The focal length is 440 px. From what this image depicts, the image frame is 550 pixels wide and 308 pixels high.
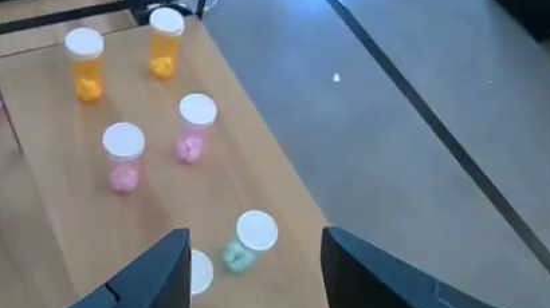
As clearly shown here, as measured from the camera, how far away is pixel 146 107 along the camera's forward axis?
0.366 metres

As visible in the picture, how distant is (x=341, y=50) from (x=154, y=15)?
70.33 inches

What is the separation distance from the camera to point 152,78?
383mm

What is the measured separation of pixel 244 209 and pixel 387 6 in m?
2.204

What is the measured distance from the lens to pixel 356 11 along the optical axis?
2223mm

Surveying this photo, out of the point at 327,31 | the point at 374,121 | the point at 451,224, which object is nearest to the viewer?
the point at 451,224

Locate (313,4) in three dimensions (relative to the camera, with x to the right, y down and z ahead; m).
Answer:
(0.174, -0.717, 2.157)

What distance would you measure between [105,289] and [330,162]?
163.5cm

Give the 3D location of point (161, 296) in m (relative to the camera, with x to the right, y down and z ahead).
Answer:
(-0.019, 0.023, 0.068)

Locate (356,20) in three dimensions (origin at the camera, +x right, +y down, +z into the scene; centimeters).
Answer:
(38.0, -64.1, 218.5)

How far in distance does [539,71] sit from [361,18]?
959 mm

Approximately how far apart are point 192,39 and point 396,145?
152.0 centimetres

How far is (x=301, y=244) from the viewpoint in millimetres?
343

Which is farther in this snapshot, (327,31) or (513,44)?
(513,44)

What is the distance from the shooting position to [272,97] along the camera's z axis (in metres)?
1.774

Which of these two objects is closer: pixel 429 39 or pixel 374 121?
pixel 374 121

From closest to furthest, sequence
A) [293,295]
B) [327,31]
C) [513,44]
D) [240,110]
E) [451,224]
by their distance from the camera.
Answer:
[293,295] → [240,110] → [451,224] → [327,31] → [513,44]

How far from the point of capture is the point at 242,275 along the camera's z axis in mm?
315

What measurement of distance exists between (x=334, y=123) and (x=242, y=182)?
4.821 feet

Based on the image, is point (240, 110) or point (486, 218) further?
point (486, 218)

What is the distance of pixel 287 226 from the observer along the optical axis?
13.67 inches

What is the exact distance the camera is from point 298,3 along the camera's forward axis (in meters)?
2.132

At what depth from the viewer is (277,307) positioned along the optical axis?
1.020 feet
